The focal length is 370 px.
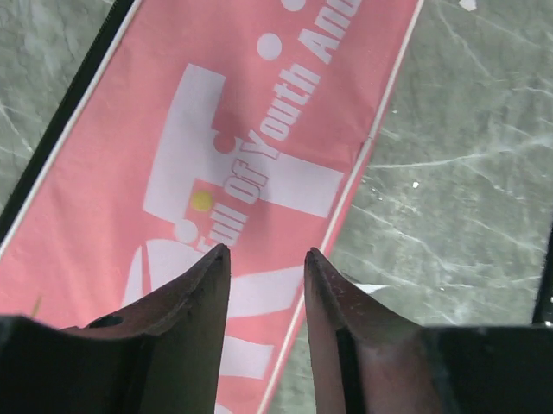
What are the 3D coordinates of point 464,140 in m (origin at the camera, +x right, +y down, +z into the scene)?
(0.113, -0.040, 0.221)

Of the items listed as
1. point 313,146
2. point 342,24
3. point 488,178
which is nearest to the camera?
point 342,24

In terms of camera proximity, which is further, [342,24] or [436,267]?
[436,267]

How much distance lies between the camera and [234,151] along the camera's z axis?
0.197m

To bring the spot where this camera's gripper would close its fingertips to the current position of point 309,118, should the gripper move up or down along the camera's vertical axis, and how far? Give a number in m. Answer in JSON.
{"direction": "up", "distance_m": 0.064}

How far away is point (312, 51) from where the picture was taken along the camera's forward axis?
0.589ft

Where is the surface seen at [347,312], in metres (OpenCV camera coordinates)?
(0.016, 0.023, 0.082)

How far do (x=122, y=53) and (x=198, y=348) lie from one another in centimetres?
16.7

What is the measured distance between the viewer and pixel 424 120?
218 millimetres

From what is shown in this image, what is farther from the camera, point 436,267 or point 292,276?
point 436,267

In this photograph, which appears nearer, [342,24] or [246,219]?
[342,24]

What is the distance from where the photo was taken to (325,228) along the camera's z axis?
214 millimetres

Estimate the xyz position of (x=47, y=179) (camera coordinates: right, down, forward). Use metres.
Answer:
(-0.131, -0.016, 0.214)

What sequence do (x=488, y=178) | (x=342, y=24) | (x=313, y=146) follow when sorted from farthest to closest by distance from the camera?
1. (x=488, y=178)
2. (x=313, y=146)
3. (x=342, y=24)

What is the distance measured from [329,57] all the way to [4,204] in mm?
220

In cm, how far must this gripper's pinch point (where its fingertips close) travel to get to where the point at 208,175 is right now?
7.0

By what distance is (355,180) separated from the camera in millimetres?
209

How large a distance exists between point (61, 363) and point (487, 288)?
26.3cm

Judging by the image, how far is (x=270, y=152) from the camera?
0.200 m

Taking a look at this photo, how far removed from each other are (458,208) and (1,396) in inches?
9.52

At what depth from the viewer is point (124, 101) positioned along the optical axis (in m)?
0.200

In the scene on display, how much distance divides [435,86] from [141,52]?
0.164 meters

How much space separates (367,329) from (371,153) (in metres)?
0.167

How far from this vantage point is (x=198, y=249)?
20.8 cm

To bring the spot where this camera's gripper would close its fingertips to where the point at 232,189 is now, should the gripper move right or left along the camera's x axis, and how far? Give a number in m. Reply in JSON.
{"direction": "left", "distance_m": 0.020}

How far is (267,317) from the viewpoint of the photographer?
225 mm

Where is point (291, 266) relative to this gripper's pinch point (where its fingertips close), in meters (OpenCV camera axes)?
(0.012, 0.016, 0.067)
